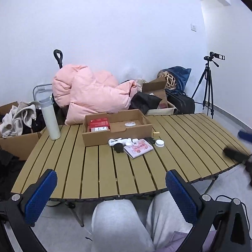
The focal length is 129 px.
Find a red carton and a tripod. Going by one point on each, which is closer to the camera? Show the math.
Red carton: pixel (99, 125), depth ~ 64.0 cm
Tripod: pixel (207, 83), depth ~ 101.0 cm
Compare the depths: 64.0 < 101.0
Answer: red carton
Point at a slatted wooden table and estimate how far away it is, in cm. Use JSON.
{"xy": [74, 167], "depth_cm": 45.2}
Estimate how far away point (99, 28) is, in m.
0.87
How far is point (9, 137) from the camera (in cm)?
66.8
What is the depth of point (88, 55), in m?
0.99
